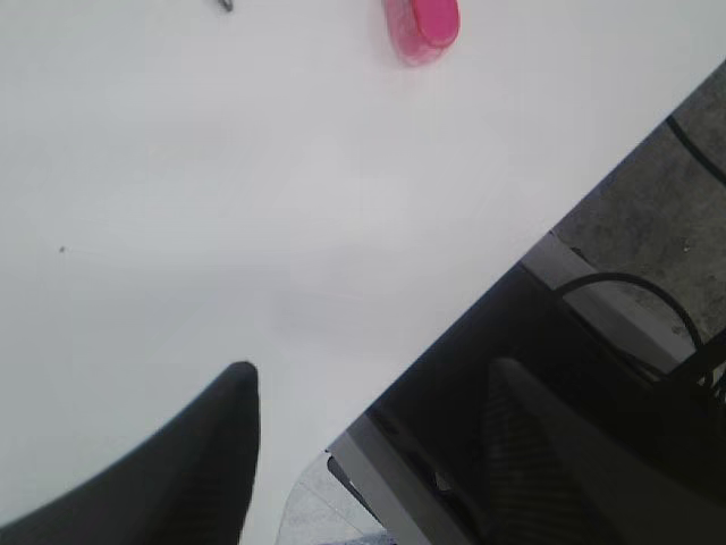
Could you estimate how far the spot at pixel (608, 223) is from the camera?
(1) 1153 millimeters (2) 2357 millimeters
(1) 1153 millimeters

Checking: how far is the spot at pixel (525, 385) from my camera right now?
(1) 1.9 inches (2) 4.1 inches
(2) 4.1 inches

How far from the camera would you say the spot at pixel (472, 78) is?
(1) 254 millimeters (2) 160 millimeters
(1) 254 millimeters

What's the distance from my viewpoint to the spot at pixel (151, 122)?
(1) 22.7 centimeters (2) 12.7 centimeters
(1) 22.7 centimeters

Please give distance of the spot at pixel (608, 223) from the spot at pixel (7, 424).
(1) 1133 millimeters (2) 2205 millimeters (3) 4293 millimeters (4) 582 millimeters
(1) 1133 millimeters

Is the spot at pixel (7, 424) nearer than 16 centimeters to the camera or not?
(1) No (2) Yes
(1) No

